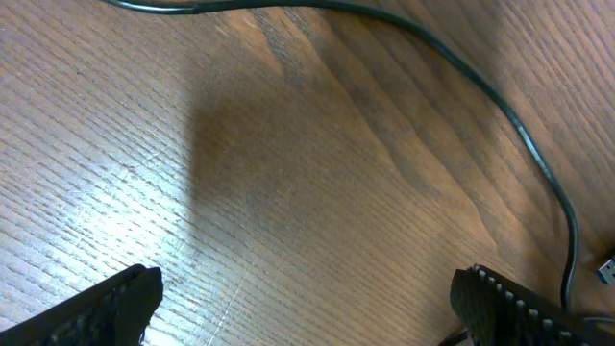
3D dist pixel <374, 303> to pixel <244, 97> - 131 millimeters.
real distance pixel <598, 166> to pixel <268, 181> - 204 millimeters.
pixel <268, 269> z distance from camera - 159 millimeters.
pixel <571, 85> vs pixel <244, 97> nearer - Pixel <244, 97>.
pixel <268, 181> distance from lens - 151 millimeters.
pixel <598, 166> depth (from camera) - 193 millimeters.
point-to-point distance pixel <268, 269>–pixel <571, 85> - 200 millimeters.
pixel <446, 255> camera depth - 181 millimeters.
